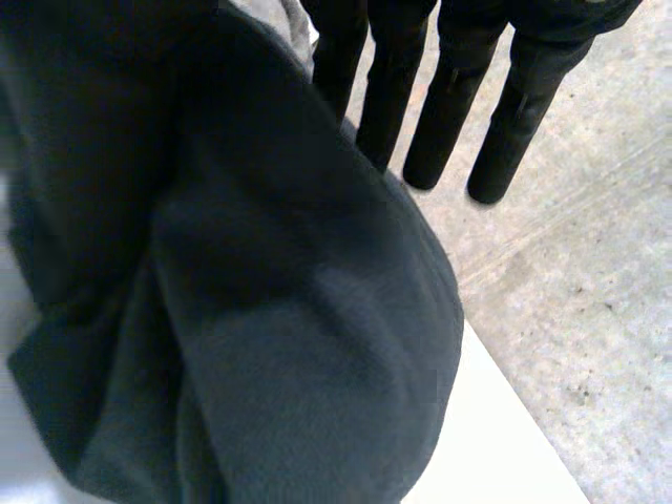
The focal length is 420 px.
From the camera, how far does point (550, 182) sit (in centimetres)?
60.3

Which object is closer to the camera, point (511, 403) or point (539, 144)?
point (511, 403)

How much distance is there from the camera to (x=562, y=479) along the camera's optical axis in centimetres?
46.9

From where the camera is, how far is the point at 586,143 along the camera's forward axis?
23.17 inches

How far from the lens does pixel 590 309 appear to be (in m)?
0.55

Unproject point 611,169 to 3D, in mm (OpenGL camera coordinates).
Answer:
(387, 110, -568)

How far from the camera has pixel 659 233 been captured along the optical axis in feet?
1.74

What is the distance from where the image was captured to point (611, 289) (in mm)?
545

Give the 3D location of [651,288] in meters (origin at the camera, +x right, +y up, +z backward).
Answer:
(0.409, -0.051, -0.525)

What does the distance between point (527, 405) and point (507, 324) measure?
0.11 meters

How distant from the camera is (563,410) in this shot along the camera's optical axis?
1.798 feet

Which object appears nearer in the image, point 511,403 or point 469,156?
point 511,403

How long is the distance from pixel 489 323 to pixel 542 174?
234 mm

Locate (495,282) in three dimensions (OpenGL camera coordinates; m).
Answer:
(0.243, -0.051, -0.616)

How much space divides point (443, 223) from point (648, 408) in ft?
1.18

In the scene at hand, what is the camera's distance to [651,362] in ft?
1.68

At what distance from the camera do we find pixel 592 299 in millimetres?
553

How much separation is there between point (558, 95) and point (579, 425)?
47.1cm

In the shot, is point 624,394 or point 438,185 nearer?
point 624,394

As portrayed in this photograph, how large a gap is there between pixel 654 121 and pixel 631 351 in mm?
310

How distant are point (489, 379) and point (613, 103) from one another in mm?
429
